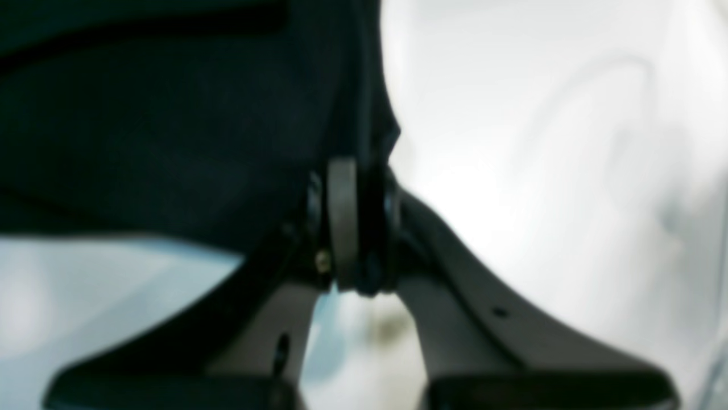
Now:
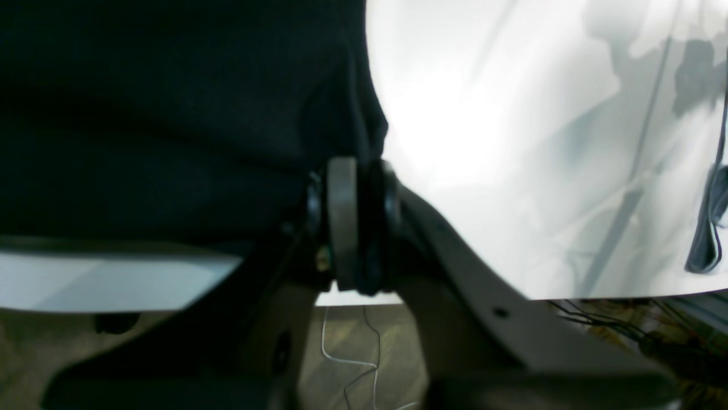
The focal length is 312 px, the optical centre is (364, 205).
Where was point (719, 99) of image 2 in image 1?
out of view
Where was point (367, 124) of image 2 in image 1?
moved
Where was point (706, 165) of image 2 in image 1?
out of view
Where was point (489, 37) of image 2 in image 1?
hidden
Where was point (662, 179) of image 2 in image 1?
out of view
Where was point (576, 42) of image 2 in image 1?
[606, 310]
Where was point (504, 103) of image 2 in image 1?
hidden
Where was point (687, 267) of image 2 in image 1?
out of view
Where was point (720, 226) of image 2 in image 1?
out of view
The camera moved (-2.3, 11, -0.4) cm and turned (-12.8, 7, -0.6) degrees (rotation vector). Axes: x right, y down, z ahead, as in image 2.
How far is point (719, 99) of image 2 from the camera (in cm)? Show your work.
Same point in image 1: out of view, so can't triangulate
Depth ≈ 23.2 cm
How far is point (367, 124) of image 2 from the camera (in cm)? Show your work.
Same point in image 1: it moved, so can't triangulate
Depth ≈ 13.5 cm
